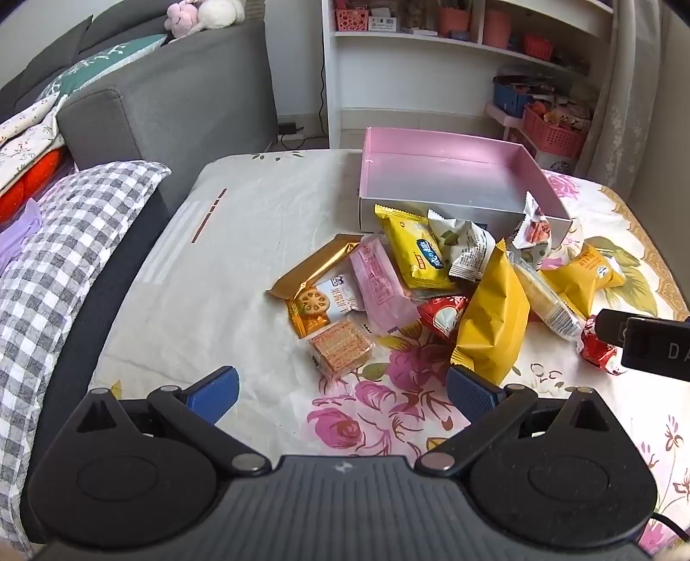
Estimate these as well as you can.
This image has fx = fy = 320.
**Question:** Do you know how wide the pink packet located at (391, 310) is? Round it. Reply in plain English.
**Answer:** To fit around the pink packet located at (391, 310), the fingers should spread 3 centimeters.

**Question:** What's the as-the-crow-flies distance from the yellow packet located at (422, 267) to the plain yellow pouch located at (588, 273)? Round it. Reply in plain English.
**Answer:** Going straight from the yellow packet located at (422, 267) to the plain yellow pouch located at (588, 273) covers 18 centimeters.

